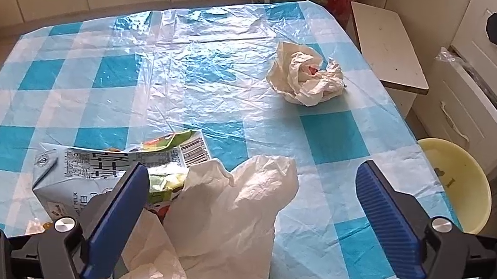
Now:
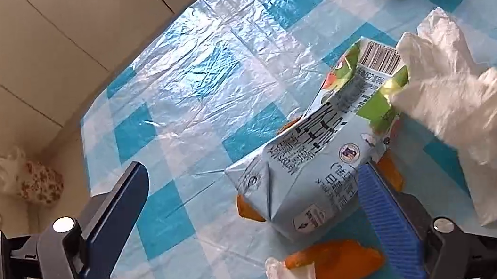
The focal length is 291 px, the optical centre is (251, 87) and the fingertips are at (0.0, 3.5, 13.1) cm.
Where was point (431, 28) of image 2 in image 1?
[261, 168]
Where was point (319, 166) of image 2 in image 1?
[84, 186]
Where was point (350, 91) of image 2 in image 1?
[150, 160]
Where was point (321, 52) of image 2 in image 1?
[188, 119]
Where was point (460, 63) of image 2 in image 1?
[237, 211]
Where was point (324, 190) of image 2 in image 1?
[74, 202]
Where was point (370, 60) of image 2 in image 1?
[188, 151]
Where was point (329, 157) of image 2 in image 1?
[96, 187]
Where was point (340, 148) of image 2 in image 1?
[107, 187]
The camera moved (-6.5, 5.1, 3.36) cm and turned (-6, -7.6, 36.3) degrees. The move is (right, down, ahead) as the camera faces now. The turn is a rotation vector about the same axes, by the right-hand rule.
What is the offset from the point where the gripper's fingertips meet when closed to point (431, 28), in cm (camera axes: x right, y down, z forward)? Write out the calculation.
In image 1: (261, 168)
Lens distortion: too large to triangulate
Depth by eye ≈ 16.1 cm
Right of the camera ≈ 11.8 cm
Down from the camera ≈ -3.8 cm
From the fingertips = (right, down, depth) − fingertips = (11.8, -3.8, 16.1) − (0.0, 3.5, 13.1) = (11.8, -7.3, 3.0) cm
Between the fingers? no
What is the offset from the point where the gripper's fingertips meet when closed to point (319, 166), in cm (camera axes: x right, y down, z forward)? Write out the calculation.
In image 1: (84, 186)
Lens distortion: too large to triangulate
Depth by eye ≈ 13.7 cm
Right of the camera ≈ 3.4 cm
Down from the camera ≈ 3.9 cm
From the fingertips = (right, down, depth) − fingertips = (3.4, 3.9, 13.7) − (0.0, 3.5, 13.1) = (3.4, 0.4, 0.6) cm
Between the fingers? maybe
